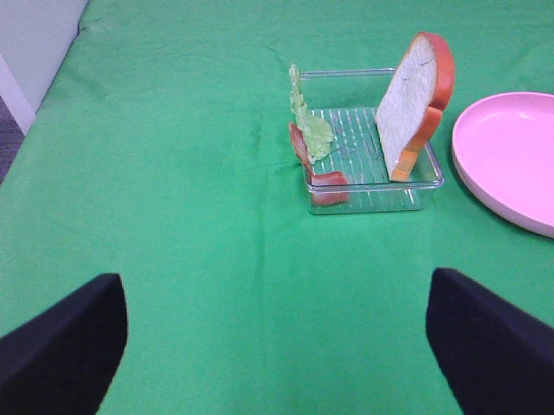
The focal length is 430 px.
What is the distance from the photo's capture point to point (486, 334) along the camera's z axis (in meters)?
0.093

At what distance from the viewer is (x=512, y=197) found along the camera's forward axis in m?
0.451

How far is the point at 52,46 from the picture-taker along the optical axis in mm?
607

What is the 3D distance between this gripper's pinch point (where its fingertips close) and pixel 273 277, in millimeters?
281

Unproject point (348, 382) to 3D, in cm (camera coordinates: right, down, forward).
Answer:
(5.7, 15.3, 33.8)

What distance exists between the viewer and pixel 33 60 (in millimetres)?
558

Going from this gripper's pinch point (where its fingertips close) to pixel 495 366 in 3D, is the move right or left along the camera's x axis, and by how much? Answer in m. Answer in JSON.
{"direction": "right", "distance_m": 0.046}

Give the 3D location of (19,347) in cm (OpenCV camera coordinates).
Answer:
(-4.7, 2.9, 8.0)

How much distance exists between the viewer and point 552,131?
1.688 ft

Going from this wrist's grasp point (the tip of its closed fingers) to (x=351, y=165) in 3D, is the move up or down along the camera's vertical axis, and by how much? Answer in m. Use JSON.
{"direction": "up", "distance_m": 0.058}

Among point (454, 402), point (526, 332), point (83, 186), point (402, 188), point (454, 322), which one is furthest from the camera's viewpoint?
point (83, 186)

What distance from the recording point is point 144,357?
1.150 ft

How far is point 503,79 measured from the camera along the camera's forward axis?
0.597 metres

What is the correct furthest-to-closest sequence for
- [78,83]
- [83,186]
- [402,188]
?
[78,83]
[83,186]
[402,188]

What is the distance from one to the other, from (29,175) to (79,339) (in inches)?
17.79

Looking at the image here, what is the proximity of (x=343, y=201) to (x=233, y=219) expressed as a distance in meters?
0.114

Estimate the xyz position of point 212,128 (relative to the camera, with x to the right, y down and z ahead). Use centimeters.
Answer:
(-7.8, -7.5, 53.2)

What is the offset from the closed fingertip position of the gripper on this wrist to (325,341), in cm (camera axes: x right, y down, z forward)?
(4.2, 9.6, 23.8)

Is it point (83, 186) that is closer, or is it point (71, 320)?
point (71, 320)

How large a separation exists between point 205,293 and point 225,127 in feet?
0.739

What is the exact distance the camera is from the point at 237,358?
0.350 m

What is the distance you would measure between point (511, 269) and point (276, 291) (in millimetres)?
221

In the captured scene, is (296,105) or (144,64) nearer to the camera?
(296,105)

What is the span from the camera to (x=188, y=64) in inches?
24.45

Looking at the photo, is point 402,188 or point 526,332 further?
point 402,188

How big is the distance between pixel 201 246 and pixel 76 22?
0.481 meters
